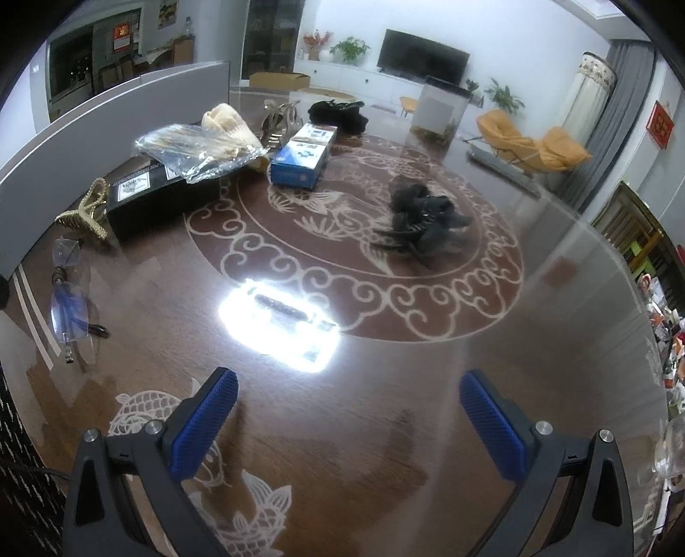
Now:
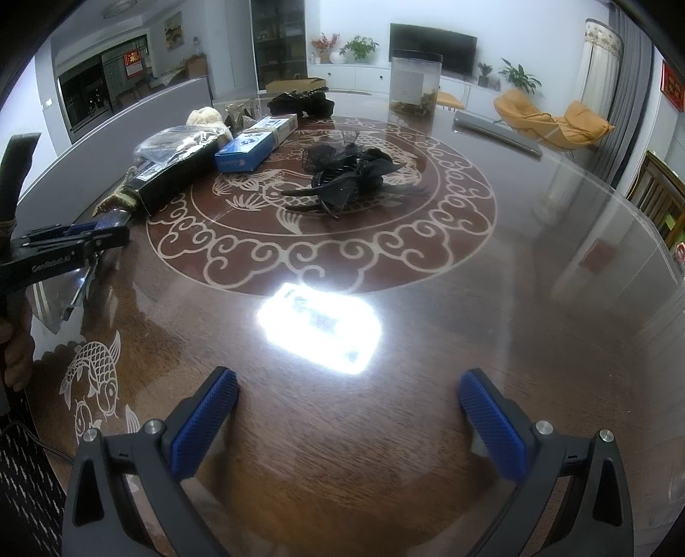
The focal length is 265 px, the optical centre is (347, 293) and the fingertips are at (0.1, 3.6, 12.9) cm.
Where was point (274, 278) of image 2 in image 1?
[386, 322]
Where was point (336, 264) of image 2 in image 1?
[432, 309]
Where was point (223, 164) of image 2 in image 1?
[280, 175]
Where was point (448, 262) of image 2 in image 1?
[502, 308]
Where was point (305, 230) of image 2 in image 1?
[395, 271]
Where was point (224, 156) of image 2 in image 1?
[282, 166]
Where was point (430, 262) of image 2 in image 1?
[493, 309]
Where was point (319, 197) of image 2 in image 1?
[406, 240]
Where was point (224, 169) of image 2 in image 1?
[279, 180]
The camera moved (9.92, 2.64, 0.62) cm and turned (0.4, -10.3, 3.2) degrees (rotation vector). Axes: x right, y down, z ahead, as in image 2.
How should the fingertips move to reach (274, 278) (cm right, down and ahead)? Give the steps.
Same point in image 1: (386, 322)
Lens distortion: small
Without the rotation = (386, 322) rotated by (-0.4, 10.3, -3.2) degrees = (438, 322)
Parallax in x = 438 − 274 = 164 px
Pixels from centre = 438 − 347 = 91 px
Depth = (focal length × move right − pixels from centre × move ahead) ÷ parallax = (265 × 9.92 − 91 × 0.62) ÷ 164 = (2628.8 − 56.42) ÷ 164 = 2572.38 ÷ 164 = 15.7 cm
Right of the camera ≈ -4.5 cm
Down from the camera ≈ -1.0 cm
From the fingertips = (right, down, depth) − fingertips = (-4.5, -1.0, 15.7) − (0.1, 3.6, 12.9) = (-4.6, -4.6, 2.8) cm
Would closing now pinch that exact spot? no
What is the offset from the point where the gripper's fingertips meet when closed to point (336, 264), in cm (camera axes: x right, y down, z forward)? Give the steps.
Same point in image 1: (432, 309)
Lens distortion: small
Without the rotation = (432, 309) rotated by (-0.4, 10.3, -3.2) degrees = (489, 306)
Parallax in x = 489 − 336 = 153 px
Pixels from centre = 489 − 347 = 142 px
Depth = (focal length × move right − pixels from centre × move ahead) ÷ parallax = (265 × 9.92 − 142 × 0.62) ÷ 153 = (2628.8 − 88.04) ÷ 153 = 2540.76 ÷ 153 = 16.6 cm
Right of the camera = (x − centre x) × depth ÷ focal length = (336 − 347) × 16.6 ÷ 265 = -0.7 cm
Down from the camera = (y − centre y) × depth ÷ focal length = (264 − 293) × 16.6 ÷ 265 = -1.8 cm
From the fingertips = (right, down, depth) − fingertips = (-0.7, -1.8, 16.6) − (0.1, 3.6, 12.9) = (-0.8, -5.4, 3.7) cm
Would closing now pinch that exact spot? no
